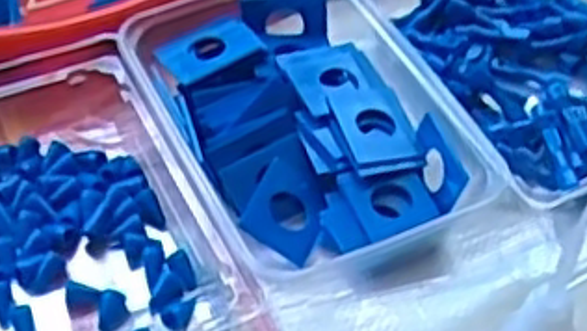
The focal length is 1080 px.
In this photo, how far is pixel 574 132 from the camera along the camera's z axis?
0.475 meters

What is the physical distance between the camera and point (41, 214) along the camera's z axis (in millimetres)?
454

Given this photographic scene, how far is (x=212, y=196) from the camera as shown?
17.42 inches

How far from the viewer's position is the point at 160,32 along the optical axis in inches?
19.45

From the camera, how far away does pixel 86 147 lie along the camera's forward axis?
48.4cm

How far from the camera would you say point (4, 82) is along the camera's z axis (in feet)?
1.614

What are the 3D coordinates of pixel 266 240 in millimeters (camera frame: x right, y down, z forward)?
(-11, 31, 439)

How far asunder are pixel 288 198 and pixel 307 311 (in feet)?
0.175

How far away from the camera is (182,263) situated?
441 mm

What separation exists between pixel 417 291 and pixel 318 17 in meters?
0.149

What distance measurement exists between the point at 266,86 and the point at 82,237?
103mm

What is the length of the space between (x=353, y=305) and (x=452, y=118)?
0.089m

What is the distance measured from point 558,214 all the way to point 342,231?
0.094 m

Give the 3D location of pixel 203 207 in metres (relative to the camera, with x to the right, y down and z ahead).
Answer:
(-0.037, 0.017, 0.442)

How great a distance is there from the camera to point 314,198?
454mm

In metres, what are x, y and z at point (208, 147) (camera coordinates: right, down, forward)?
(-0.036, -0.007, 0.459)

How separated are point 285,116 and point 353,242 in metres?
0.067

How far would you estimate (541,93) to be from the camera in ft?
1.653
